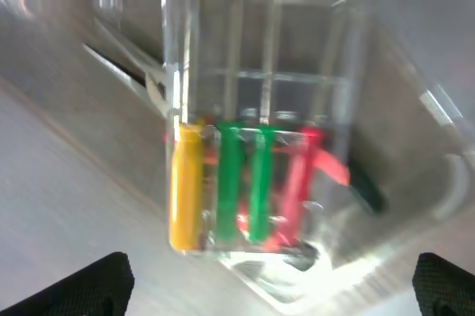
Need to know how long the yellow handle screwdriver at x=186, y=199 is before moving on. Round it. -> approximately 5 cm
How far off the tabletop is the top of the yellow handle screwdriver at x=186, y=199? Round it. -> approximately 5 cm
